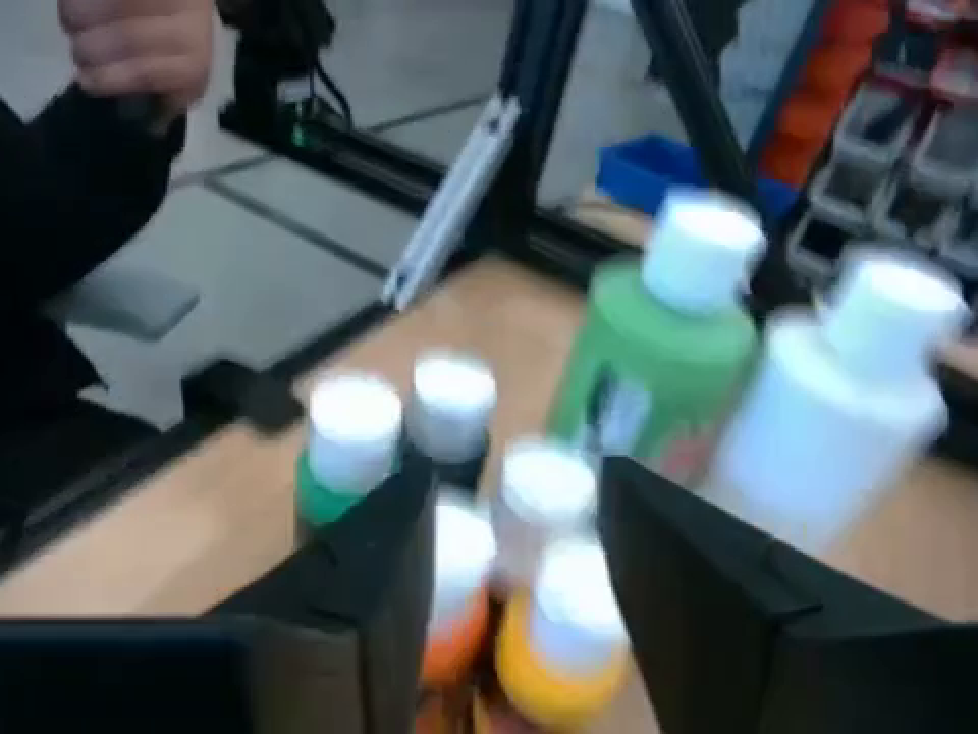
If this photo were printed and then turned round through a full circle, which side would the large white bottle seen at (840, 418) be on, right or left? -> Right.
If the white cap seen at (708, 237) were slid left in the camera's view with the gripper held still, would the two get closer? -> Yes.
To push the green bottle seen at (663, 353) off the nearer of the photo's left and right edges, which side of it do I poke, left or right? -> Left.
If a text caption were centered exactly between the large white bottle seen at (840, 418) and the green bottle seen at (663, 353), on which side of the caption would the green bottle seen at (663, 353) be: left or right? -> Left.
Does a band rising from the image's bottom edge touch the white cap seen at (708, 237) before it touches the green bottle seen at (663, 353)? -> No.
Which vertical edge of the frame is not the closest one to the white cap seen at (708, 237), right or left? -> Left.
